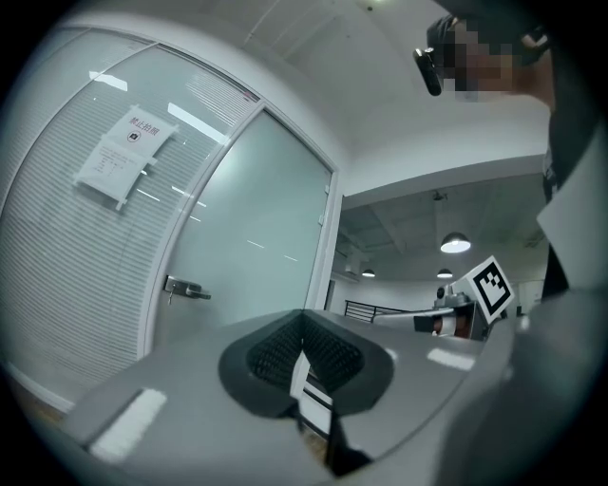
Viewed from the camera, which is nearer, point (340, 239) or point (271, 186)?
point (271, 186)

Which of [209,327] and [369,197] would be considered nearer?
[209,327]

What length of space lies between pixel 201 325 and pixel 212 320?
0.183 ft

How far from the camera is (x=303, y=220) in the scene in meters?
1.03

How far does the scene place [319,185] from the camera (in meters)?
1.19

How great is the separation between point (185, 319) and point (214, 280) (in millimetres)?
231

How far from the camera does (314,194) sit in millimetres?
1142

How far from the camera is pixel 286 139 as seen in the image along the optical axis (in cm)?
97.6

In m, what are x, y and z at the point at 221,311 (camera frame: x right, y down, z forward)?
(-0.407, 0.352, 0.616)

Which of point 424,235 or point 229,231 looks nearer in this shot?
point 229,231

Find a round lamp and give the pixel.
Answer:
[454, 244]

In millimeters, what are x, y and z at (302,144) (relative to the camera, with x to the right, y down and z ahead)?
(-9, -832, 1094)

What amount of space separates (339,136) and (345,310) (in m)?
6.33

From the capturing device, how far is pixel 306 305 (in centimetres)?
98.1

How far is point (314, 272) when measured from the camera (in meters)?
1.04

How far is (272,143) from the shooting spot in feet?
2.91

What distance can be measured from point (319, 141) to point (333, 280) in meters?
5.36

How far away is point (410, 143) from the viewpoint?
3.417 feet
